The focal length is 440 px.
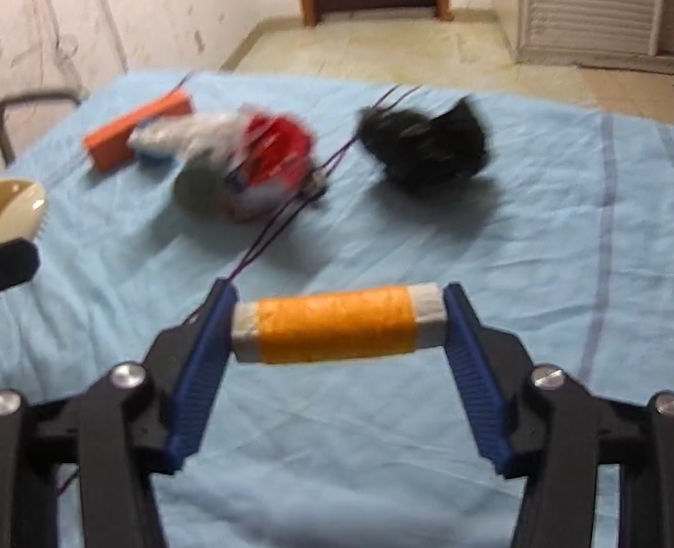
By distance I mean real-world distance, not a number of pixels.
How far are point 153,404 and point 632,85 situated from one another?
2.224 m

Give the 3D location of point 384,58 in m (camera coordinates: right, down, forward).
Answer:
(0.235, -1.044, 1.960)

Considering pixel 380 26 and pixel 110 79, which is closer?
pixel 110 79

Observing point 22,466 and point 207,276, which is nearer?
point 22,466

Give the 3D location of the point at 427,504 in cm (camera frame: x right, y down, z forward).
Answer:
(3.1, 8.3, 13.8)

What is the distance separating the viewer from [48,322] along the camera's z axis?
20.7 centimetres

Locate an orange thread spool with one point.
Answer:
(337, 322)

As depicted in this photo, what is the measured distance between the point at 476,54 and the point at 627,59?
0.798m

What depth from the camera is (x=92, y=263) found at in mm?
233

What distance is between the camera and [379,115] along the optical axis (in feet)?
0.708

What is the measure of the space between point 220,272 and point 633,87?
2122mm

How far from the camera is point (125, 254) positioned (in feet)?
0.773

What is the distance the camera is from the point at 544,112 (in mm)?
263

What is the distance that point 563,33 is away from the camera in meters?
1.621

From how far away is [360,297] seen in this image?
0.114 m

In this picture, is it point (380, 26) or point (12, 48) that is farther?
point (380, 26)

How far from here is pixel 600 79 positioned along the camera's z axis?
1621 millimetres

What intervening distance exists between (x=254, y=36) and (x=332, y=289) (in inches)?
102.26
